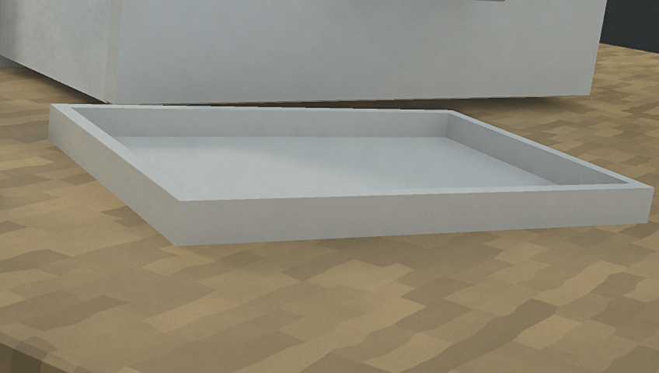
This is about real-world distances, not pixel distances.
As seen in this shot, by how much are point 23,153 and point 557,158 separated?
10.26 inches

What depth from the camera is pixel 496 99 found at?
84.0 cm

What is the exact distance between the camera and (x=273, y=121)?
1.997 feet

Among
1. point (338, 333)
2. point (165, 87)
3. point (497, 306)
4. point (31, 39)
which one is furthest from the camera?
point (31, 39)

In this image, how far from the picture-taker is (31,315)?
0.343 m

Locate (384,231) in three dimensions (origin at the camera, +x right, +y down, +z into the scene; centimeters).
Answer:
(2.2, 1.8, 46.8)

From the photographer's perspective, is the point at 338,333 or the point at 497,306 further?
the point at 497,306

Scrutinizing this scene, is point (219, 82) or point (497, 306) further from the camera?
point (219, 82)

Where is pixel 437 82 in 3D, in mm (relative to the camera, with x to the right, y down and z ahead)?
(70, -67, 749)

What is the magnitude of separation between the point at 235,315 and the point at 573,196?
0.207 meters

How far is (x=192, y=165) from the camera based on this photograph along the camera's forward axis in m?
0.530

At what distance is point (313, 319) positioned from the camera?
369 mm

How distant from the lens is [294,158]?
0.568 meters

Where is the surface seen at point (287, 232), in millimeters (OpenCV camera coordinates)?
(-16, 18, 446)

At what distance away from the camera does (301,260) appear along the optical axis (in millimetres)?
425

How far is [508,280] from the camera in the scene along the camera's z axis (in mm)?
432

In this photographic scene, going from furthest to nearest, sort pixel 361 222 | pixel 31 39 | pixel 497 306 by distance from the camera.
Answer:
pixel 31 39, pixel 361 222, pixel 497 306

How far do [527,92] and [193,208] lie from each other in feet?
1.419

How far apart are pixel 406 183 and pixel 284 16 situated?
158 mm

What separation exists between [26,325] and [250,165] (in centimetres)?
21.9

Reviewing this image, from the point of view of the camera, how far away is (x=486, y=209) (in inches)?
19.35

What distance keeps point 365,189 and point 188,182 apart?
8.2 centimetres

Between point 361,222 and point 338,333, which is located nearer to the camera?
point 338,333
